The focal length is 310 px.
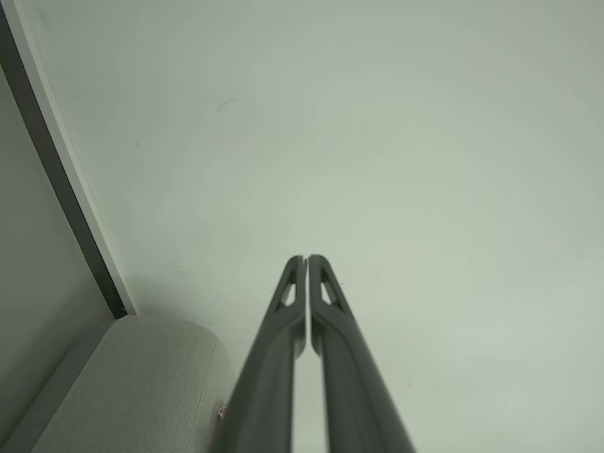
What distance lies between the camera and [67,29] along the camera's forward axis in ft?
1.547

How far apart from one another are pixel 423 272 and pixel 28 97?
856 millimetres

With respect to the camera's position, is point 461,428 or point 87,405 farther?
point 461,428

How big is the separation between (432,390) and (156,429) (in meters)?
0.867

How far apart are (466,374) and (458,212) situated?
0.608m

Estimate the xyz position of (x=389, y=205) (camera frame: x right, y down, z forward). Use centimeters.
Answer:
(17.7, -4.4, 63.5)

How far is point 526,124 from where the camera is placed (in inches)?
21.53

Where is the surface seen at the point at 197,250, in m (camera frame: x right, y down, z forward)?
(-0.239, 0.053, 0.694)

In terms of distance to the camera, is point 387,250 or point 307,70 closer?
point 307,70

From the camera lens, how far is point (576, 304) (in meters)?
0.769

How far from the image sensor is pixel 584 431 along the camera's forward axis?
1093 mm

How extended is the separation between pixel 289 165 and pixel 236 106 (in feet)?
0.459

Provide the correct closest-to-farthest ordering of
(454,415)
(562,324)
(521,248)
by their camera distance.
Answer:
(521,248), (562,324), (454,415)

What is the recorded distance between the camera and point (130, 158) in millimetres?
584

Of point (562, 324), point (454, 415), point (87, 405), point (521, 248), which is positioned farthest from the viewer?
point (454, 415)

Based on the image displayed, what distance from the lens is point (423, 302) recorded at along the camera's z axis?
77.4 cm

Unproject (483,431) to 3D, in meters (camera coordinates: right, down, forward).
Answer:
(0.703, 0.794, 1.138)

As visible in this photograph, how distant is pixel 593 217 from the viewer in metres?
0.635

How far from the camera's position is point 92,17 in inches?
18.26

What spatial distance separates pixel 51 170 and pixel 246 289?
47.4 centimetres

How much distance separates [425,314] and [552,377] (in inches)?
22.26

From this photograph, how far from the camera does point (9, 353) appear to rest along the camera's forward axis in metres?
0.504

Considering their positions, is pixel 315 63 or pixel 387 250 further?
pixel 387 250
